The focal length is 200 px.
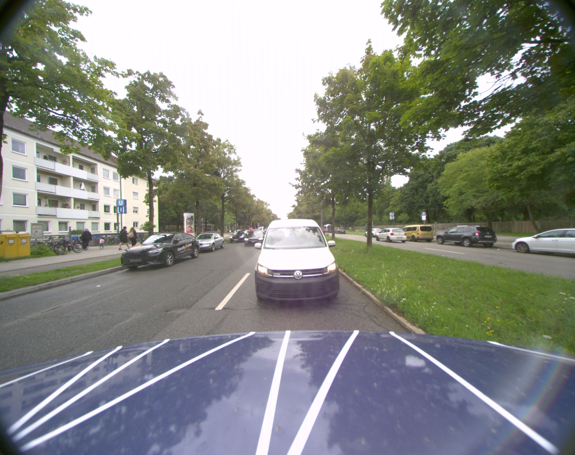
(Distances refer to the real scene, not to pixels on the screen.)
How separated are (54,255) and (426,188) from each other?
66.7 metres

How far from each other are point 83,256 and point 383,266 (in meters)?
17.1

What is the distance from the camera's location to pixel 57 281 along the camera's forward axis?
22.4 feet

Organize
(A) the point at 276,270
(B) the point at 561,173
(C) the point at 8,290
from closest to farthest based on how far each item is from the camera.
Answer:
(A) the point at 276,270 < (C) the point at 8,290 < (B) the point at 561,173

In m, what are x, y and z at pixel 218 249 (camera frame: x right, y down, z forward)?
(-6.26, 1.72, 18.01)

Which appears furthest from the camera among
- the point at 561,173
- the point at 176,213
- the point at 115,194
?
the point at 176,213

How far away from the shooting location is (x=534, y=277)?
6.35 meters

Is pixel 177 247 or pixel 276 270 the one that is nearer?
pixel 276 270

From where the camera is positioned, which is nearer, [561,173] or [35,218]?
[561,173]

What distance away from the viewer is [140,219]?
4120 centimetres

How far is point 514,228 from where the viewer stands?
1203 inches

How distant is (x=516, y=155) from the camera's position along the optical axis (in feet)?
51.5

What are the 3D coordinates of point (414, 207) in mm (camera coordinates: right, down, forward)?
(35109, -6196, 56419)

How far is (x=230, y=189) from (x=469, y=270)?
74.0 ft

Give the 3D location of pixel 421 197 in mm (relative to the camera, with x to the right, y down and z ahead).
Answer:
(35540, -8674, 54124)

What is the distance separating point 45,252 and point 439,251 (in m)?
24.3

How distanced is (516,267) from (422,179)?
53.8 m

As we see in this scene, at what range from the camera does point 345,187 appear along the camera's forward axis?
1282cm

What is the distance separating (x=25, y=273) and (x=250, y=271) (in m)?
9.04

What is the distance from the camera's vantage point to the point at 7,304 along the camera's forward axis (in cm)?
526

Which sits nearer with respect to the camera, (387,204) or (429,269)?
(429,269)

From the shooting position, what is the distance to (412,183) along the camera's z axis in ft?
182

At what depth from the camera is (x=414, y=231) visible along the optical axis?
71.0ft
